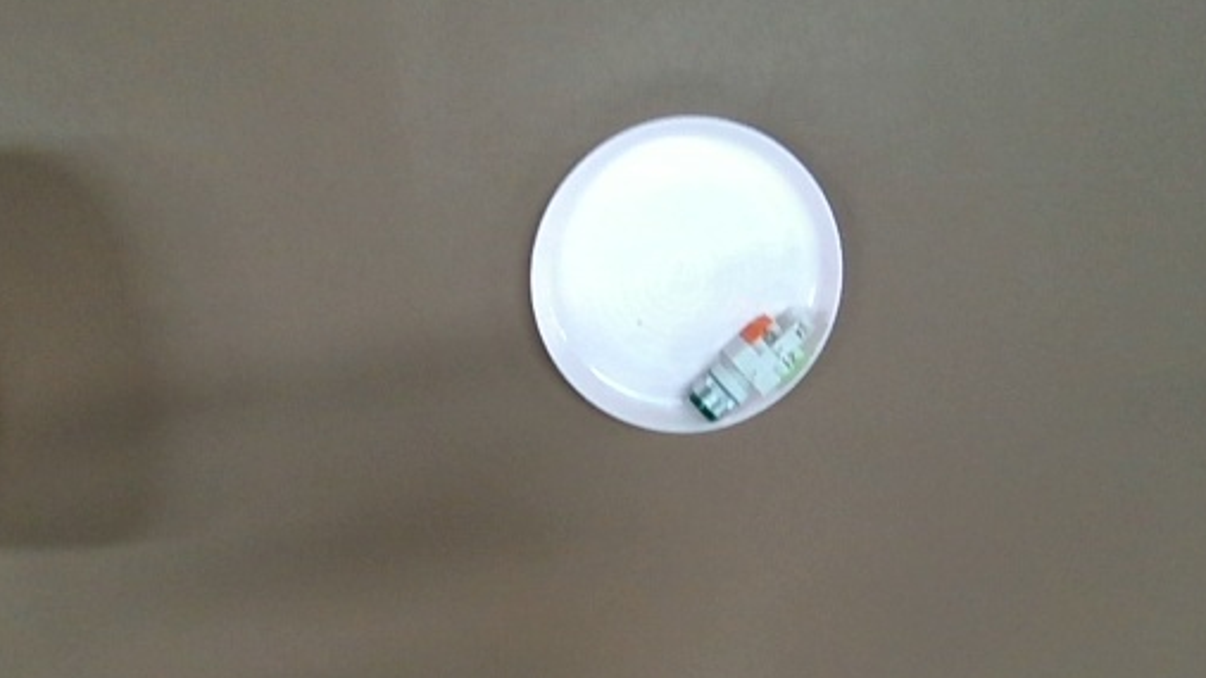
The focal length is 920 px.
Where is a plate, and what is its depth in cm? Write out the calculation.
Pixel: (686, 231)
Edge pixels: (686, 117), (686, 431)
Apparent size = 431 - 117 = 314 px
Real size ~ 18.9 cm
Distance from the camera = focal length * real size / apparent size = 920 * 18.9 / 314 = 55.4 cm
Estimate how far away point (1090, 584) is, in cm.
62.1
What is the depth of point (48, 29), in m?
0.534
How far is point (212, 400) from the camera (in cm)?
59.3
